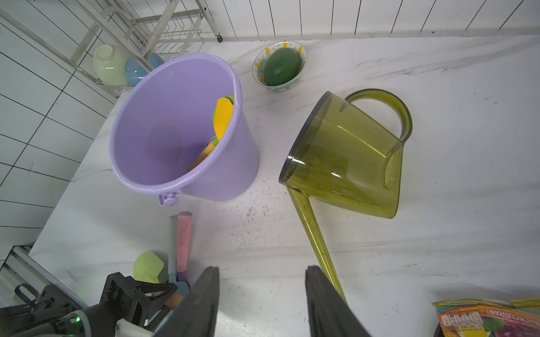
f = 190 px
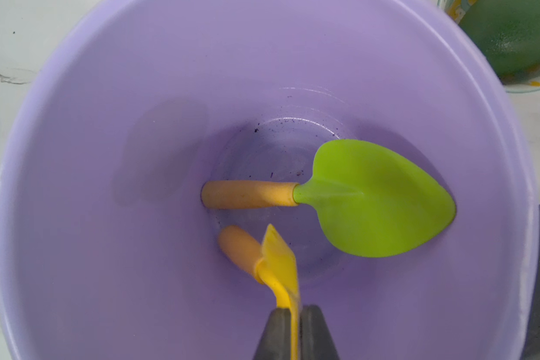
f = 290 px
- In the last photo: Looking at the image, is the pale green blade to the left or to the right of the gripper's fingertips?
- right
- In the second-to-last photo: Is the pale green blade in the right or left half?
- left
